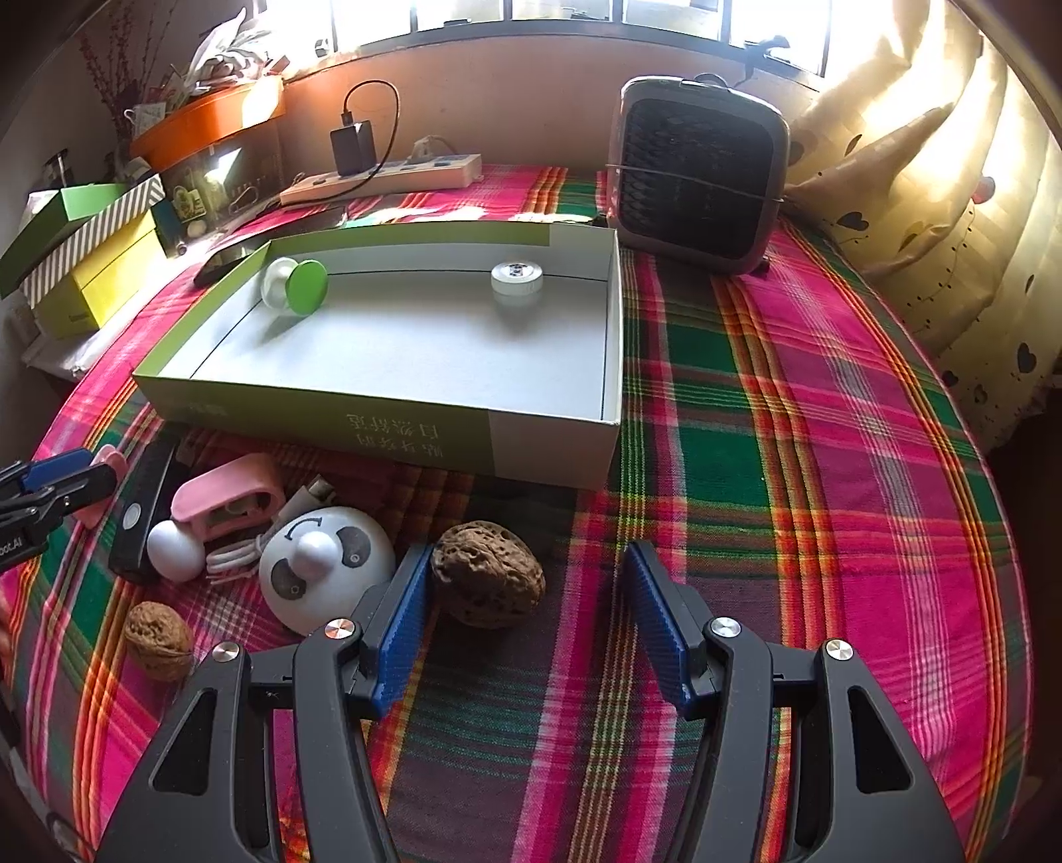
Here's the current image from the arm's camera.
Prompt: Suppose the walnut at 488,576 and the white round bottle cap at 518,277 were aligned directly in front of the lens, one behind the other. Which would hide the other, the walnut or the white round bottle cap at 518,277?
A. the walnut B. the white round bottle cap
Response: A

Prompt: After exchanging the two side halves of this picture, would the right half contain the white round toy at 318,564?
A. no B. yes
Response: B

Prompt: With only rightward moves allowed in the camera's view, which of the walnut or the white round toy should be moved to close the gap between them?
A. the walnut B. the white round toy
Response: B

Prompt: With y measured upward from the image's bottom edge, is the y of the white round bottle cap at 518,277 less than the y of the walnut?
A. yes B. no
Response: B

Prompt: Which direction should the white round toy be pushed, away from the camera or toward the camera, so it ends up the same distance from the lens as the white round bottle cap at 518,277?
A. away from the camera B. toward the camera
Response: A

